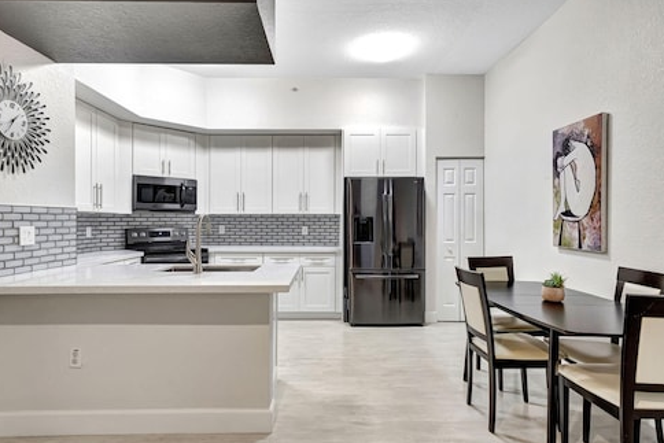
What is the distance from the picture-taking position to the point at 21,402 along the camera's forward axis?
96.7 inches

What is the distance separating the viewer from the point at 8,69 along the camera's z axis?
257cm

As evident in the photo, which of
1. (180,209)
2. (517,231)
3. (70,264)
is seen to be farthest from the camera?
(180,209)

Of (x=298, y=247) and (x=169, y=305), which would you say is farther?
(x=298, y=247)

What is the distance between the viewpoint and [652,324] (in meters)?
1.80

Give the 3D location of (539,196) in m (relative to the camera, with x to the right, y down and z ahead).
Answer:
(1.75, -0.21, 3.95)

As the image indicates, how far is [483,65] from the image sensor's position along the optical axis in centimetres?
496

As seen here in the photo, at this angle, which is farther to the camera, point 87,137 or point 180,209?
point 180,209

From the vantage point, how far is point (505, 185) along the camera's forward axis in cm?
470

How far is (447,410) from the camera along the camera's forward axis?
284cm

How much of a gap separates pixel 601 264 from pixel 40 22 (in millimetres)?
3588

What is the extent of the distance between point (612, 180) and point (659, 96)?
585 mm

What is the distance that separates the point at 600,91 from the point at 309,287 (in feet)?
11.4

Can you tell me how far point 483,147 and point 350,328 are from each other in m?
2.52

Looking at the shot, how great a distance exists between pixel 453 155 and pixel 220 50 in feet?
10.7

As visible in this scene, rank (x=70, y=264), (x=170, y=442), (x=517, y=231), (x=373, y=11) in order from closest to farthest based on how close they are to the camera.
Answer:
1. (x=170, y=442)
2. (x=70, y=264)
3. (x=373, y=11)
4. (x=517, y=231)

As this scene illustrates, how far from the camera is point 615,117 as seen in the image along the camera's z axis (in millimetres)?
2965

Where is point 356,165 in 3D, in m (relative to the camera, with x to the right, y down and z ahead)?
(0.28, -0.65, 5.41)

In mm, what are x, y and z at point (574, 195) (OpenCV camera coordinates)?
(1740, -185, 3367)

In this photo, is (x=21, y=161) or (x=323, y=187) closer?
(x=21, y=161)

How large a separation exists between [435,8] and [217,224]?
3.60 metres

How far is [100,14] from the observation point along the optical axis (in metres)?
2.25

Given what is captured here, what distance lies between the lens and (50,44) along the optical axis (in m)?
2.65
